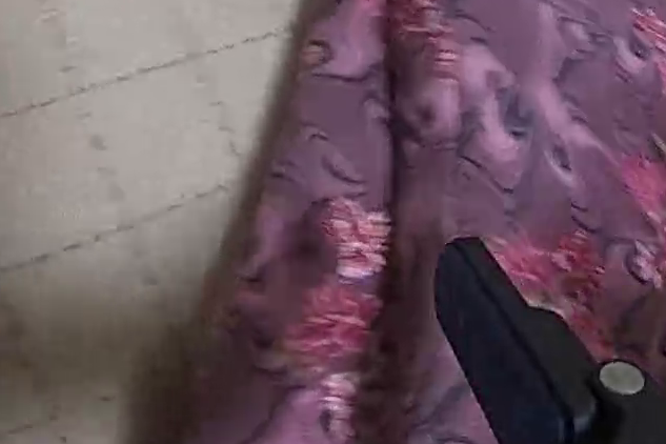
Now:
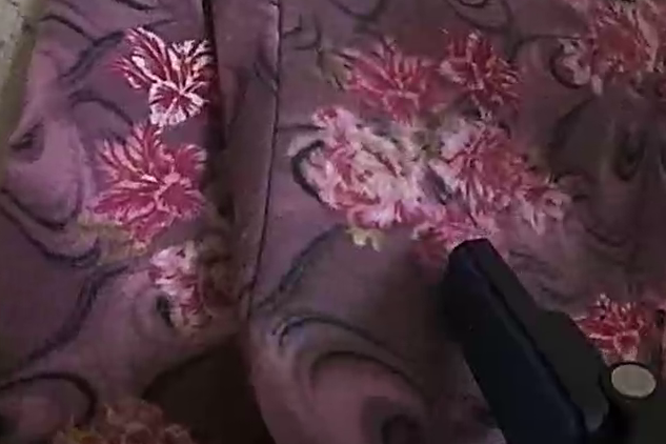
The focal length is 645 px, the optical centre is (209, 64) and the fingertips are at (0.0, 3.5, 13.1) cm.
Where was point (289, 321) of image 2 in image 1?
[436, 439]
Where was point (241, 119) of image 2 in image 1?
[416, 281]
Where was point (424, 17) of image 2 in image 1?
[548, 216]
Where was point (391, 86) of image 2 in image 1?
[521, 269]
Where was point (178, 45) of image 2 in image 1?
[369, 214]
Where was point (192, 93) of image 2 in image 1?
[375, 254]
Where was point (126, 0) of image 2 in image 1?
[336, 172]
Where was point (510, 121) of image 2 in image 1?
[595, 304]
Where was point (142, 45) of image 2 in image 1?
[341, 211]
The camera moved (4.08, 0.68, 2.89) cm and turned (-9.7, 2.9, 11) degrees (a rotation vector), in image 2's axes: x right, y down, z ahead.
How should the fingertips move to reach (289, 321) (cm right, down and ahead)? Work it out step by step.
In image 1: (436, 439)
Lens distortion: too large to triangulate
Estimated depth ≈ 9.7 cm
Right of the camera ≈ 1.3 cm
Down from the camera ≈ 4.1 cm
From the fingertips = (right, down, depth) - fingertips = (1.3, 4.1, 9.7) - (0.0, 3.5, 13.1) = (1.3, 0.6, -3.4) cm
Between the fingers? maybe
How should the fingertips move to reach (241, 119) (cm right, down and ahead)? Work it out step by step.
In image 1: (416, 281)
Lens distortion: too large to triangulate
Estimated depth ≈ 11.8 cm
Right of the camera = (x - centre x) · depth / focal length = (241 - 209) · 11.8 / 645 = 0.6 cm
Down from the camera = (y - centre y) · depth / focal length = (119 - 64) · 11.8 / 645 = 1.0 cm
From the fingertips = (right, down, depth) - fingertips = (0.6, 1.0, 11.8) - (0.0, 3.5, 13.1) = (0.6, -2.5, -1.3) cm
Between the fingers? no
